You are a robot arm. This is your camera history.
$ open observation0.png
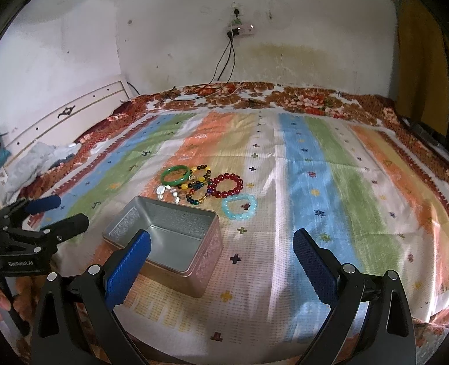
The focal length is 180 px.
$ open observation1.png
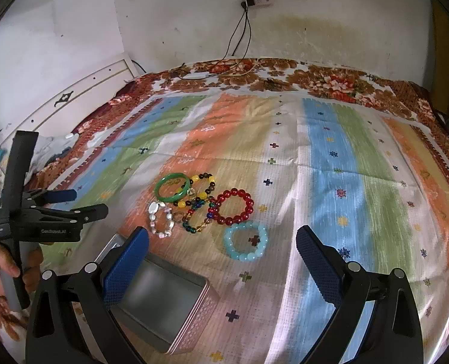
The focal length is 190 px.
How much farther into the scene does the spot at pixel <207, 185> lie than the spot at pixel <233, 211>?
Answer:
About 2.0 inches further away.
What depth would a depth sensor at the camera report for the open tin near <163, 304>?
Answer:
The open tin near <163, 304> sits about 5.6 inches away.
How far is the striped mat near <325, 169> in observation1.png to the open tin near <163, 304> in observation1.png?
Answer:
About 14.0 inches, straight-line.
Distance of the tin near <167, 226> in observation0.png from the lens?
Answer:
Somewhere near 10.9 inches.
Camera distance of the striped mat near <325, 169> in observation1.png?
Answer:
Maybe 13.1 inches.
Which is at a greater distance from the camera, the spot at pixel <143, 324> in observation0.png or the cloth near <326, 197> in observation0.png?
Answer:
That would be the cloth near <326, 197> in observation0.png.
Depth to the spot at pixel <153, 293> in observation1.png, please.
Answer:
5.9 inches from the camera.
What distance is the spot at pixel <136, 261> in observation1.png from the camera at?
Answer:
Looks like 3.5 inches.
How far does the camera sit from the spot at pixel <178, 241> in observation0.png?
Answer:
Around 10.3 inches.
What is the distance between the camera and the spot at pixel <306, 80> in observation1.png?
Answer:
Estimated at 27.7 inches.
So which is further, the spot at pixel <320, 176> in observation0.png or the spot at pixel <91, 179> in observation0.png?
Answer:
I'd go with the spot at pixel <91, 179> in observation0.png.
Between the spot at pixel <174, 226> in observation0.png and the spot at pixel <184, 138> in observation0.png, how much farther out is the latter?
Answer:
About 12.2 inches.
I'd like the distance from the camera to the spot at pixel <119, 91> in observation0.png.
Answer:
Its depth is about 42.8 inches.
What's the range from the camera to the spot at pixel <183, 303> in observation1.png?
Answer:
Roughly 5.5 inches from the viewpoint.
